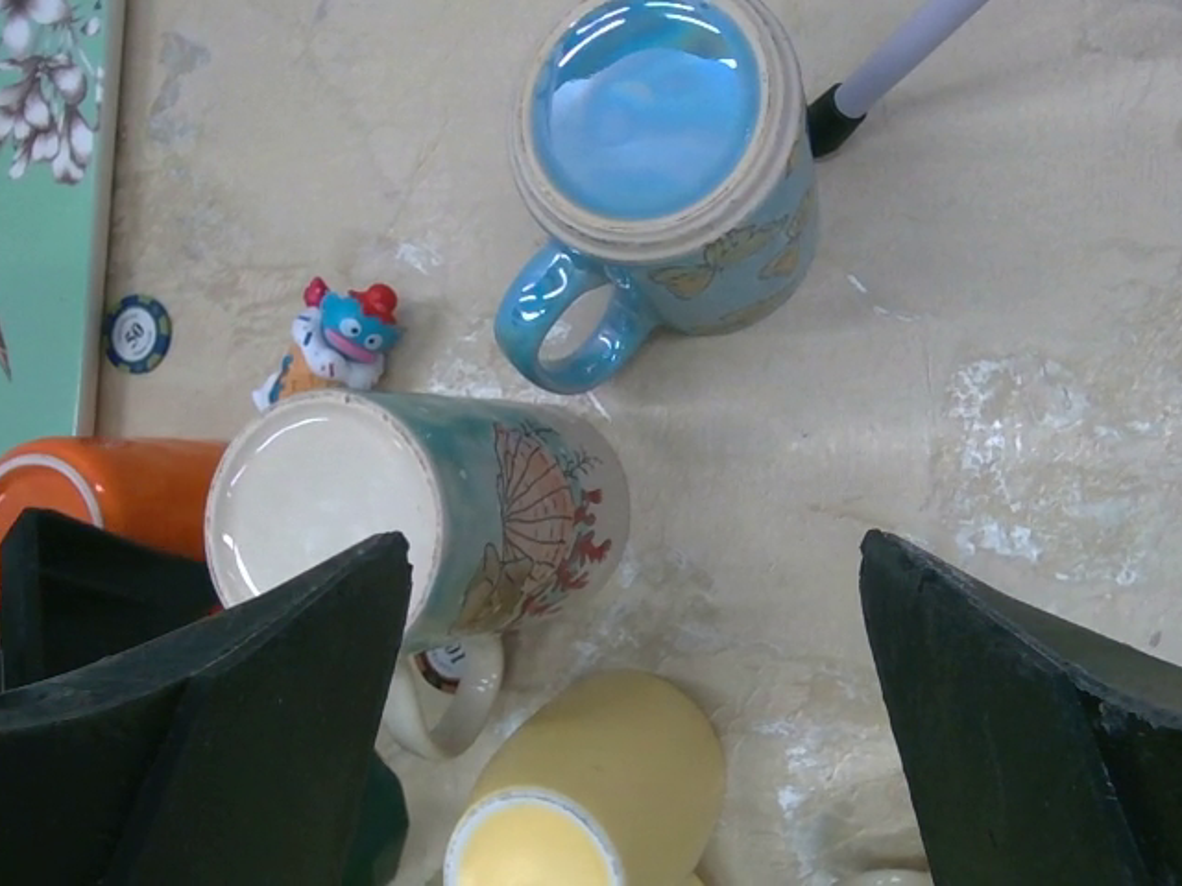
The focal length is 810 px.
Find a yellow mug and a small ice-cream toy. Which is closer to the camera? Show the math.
Yellow mug: pixel (597, 794), depth ≈ 23.4 cm
Small ice-cream toy: pixel (348, 331), depth ≈ 33.0 cm
Comparison: 23.4 < 33.0
Closer to the camera: yellow mug
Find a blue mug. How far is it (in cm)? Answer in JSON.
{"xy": [663, 157], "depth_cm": 21.3}
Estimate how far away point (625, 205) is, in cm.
21.5
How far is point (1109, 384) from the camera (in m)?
0.287
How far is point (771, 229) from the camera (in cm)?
23.2
